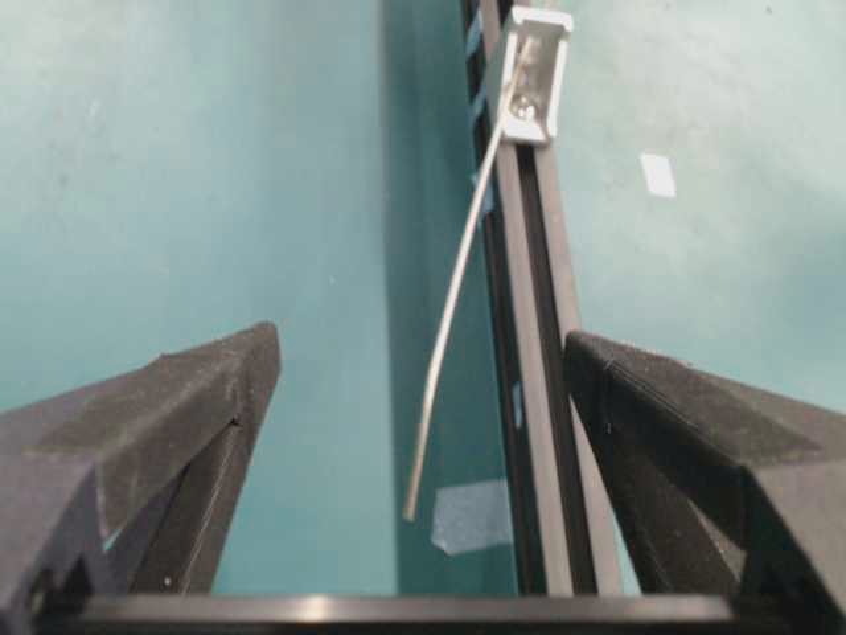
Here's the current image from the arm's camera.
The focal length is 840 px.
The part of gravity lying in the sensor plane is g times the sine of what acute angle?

32°

